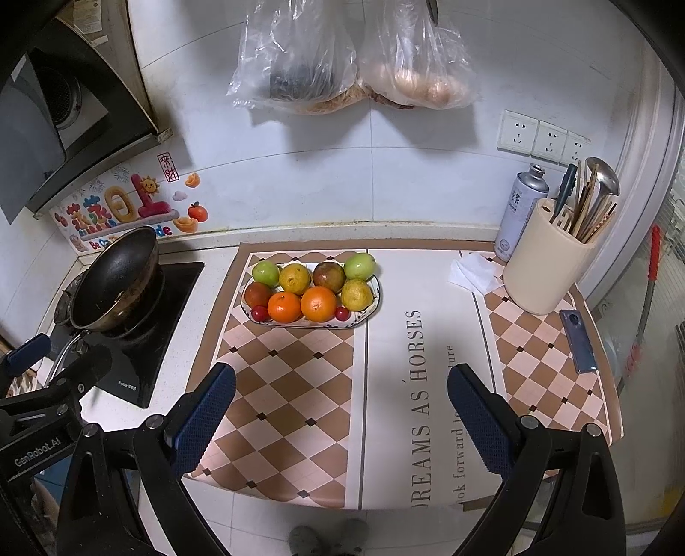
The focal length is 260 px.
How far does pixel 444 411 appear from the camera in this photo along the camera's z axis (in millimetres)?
373

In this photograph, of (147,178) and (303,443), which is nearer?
(303,443)

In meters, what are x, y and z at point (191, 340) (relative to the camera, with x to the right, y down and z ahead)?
(-0.321, 0.107, 0.497)

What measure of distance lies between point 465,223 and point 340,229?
313 millimetres

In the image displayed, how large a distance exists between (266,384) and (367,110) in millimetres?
529

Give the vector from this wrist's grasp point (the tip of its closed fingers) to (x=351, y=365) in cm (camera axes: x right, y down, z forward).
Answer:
(1.8, 9.2, 31.4)

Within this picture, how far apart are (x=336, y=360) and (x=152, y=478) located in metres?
0.416

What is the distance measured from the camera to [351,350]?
46.0 cm

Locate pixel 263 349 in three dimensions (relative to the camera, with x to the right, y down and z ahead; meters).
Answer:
(-0.144, 0.110, 0.475)

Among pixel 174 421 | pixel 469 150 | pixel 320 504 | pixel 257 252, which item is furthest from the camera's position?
pixel 257 252

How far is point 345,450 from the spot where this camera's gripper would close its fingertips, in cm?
30.3

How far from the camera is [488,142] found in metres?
0.419

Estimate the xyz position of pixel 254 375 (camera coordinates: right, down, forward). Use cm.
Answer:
(-15.4, 15.2, 44.1)

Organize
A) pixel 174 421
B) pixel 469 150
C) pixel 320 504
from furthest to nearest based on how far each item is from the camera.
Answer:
1. pixel 469 150
2. pixel 320 504
3. pixel 174 421

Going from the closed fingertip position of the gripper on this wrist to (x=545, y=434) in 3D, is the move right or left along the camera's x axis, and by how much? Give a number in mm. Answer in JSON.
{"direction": "right", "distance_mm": 65}

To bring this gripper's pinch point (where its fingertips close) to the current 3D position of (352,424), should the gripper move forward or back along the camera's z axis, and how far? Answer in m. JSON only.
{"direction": "forward", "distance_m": 0.248}

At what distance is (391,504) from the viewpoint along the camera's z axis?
0.287 meters

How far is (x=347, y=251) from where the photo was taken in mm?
623

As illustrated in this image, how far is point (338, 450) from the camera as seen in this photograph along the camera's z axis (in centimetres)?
35.1

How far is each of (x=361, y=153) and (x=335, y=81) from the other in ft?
0.601

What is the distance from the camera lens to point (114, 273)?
539mm

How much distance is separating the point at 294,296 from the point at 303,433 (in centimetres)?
24.3

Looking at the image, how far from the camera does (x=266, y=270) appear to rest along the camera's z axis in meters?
0.521

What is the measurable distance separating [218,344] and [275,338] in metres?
0.122

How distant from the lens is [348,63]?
0.291 metres

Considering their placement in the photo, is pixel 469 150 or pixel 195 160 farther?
pixel 195 160
